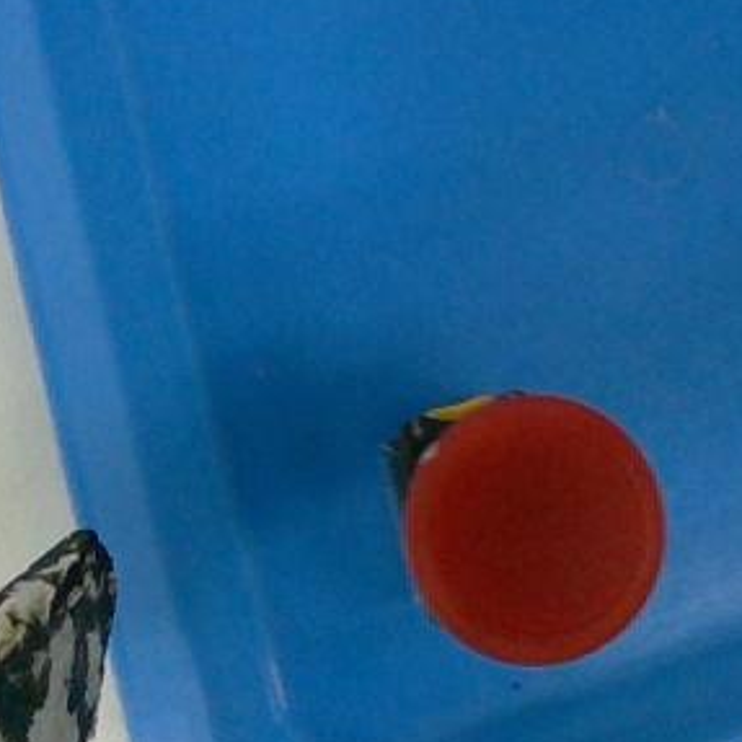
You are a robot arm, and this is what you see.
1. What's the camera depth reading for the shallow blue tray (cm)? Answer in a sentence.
From the look of it, the shallow blue tray is 19 centimeters from the camera.
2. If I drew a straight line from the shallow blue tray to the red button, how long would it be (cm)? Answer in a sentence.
Going straight from the shallow blue tray to the red button covers 8 centimeters.
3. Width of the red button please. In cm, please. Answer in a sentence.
The real-world width of the red button is close to 4 centimeters.
